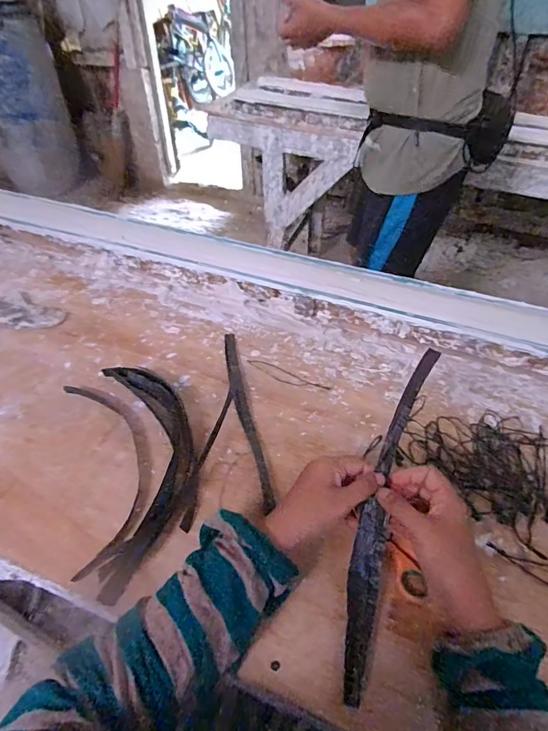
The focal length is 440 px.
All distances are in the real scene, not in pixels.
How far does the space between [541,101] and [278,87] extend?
0.879 metres

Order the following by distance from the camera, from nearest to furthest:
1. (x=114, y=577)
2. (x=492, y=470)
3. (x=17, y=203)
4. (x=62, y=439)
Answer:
(x=114, y=577), (x=492, y=470), (x=62, y=439), (x=17, y=203)

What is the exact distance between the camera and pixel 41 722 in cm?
31.8

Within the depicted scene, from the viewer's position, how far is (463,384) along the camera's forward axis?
62.7 cm

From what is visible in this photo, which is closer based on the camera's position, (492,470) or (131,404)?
(492,470)

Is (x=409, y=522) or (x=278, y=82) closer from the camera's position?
(x=409, y=522)

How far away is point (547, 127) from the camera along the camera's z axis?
4.171 feet

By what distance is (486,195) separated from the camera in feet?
7.330

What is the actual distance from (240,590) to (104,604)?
0.461 feet

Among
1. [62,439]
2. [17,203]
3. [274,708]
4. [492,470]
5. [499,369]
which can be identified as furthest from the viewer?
[17,203]

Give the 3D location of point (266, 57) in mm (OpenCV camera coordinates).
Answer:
(-37, -1501, 2153)

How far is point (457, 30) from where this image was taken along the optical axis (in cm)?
85.3

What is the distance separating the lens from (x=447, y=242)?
2.425m

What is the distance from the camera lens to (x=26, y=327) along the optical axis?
69.9cm

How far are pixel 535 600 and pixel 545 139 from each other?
128.3cm

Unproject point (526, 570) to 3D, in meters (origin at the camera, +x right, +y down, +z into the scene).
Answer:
(0.260, 0.211, 0.454)

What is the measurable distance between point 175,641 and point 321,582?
0.510 feet

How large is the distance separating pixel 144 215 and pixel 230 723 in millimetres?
2719

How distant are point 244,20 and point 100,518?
2.445 metres

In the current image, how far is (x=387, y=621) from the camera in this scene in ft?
1.355

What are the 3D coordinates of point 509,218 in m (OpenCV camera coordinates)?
(1.210, -0.755, 2.268)

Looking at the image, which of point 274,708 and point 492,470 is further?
point 492,470

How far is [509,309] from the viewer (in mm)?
673
